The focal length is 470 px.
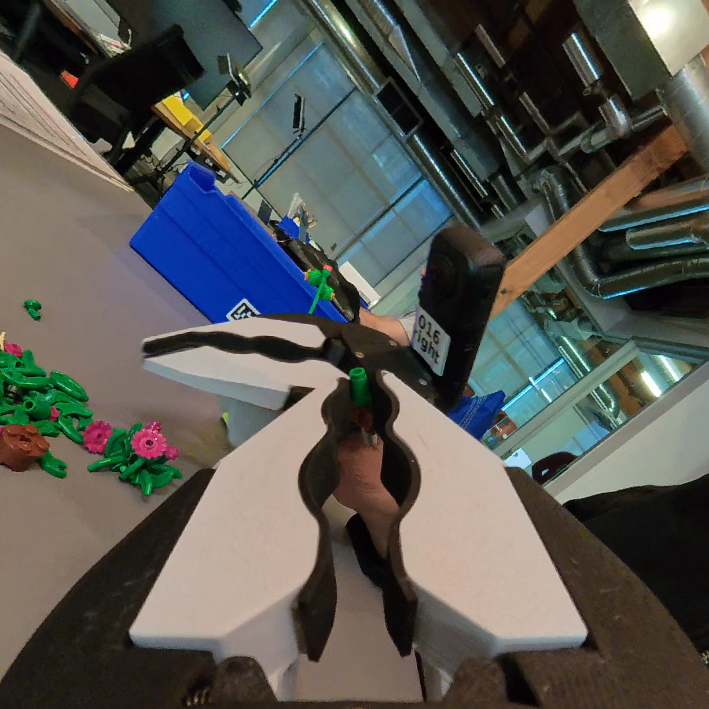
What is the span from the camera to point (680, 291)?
12.393 feet

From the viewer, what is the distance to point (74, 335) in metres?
0.28

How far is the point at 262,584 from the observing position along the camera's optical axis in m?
0.07

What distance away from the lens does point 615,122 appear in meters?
2.83

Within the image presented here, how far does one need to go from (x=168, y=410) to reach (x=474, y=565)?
10.74 inches

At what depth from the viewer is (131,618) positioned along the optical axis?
62 millimetres

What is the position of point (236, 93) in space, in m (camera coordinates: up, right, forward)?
(1.794, -0.837, 3.670)

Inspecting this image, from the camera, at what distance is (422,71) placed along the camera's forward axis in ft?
16.95

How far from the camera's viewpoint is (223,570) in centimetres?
6.9

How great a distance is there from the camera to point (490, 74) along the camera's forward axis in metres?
4.52

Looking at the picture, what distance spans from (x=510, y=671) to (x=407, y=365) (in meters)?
0.24

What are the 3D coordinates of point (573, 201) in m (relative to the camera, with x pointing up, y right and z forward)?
(1.208, 1.817, 4.047)

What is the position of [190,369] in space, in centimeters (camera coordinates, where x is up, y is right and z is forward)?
(-1.0, -7.4, 21.4)

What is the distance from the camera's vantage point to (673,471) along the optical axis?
9.353 ft
